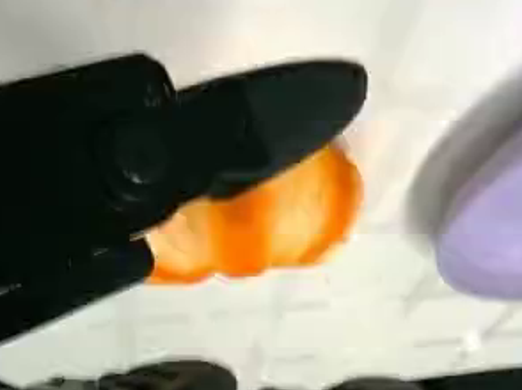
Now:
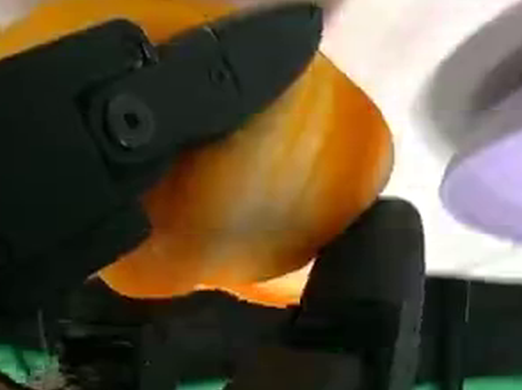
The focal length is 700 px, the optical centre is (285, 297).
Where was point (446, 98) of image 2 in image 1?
[425, 191]
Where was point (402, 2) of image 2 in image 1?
[393, 129]
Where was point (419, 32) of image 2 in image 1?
[405, 147]
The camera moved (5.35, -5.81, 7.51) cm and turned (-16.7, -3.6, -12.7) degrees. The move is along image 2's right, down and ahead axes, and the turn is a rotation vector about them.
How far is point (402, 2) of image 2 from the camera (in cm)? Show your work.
Same point in image 1: (393, 129)
Lens distortion: small
Without the rotation = (393, 129) rotated by (16.7, 3.6, 12.7) degrees = (518, -74)
Parallax in x = 518 − 402 = 116 px
Pixels from centre = 518 − 285 = 233 px
Depth = (focal length × move right − pixels from centre × move ahead) ÷ parallax = (700 × 5.35 − 233 × 7.51) ÷ 116 = (3745 − 1749.83) ÷ 116 = 1995.17 ÷ 116 = 17.2 cm
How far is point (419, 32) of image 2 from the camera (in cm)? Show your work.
Same point in image 1: (405, 147)
Lens distortion: small
Without the rotation = (405, 147) rotated by (16.7, 3.6, 12.7) degrees = (525, -49)
Parallax in x = 525 − 419 = 106 px
Pixels from centre = 525 − 285 = 240 px
Depth = (focal length × move right − pixels from centre × move ahead) ÷ parallax = (700 × 5.35 − 240 × 7.51) ÷ 106 = (3745 − 1802.4) ÷ 106 = 1942.6 ÷ 106 = 18.3 cm
